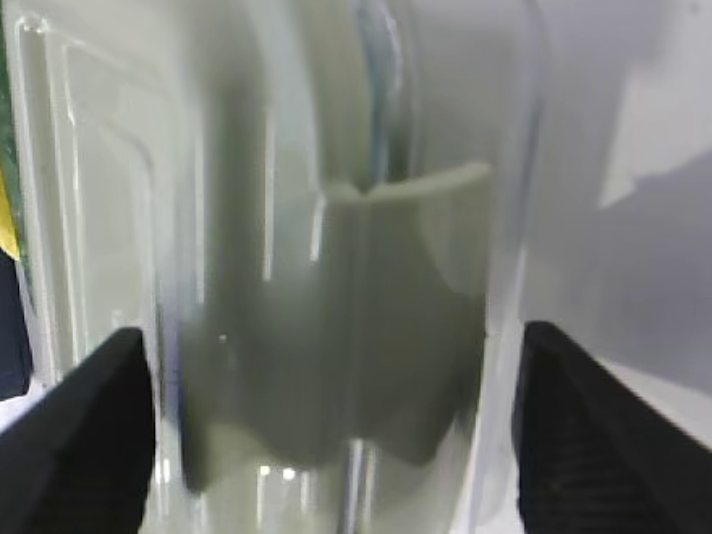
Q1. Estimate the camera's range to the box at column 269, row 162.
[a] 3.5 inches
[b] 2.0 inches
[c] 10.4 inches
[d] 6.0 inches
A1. a

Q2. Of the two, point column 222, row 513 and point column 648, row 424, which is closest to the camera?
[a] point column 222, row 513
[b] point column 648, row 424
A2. b

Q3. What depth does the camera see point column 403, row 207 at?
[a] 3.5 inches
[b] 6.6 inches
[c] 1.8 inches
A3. a

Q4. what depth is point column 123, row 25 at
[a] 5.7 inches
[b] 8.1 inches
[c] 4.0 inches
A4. c

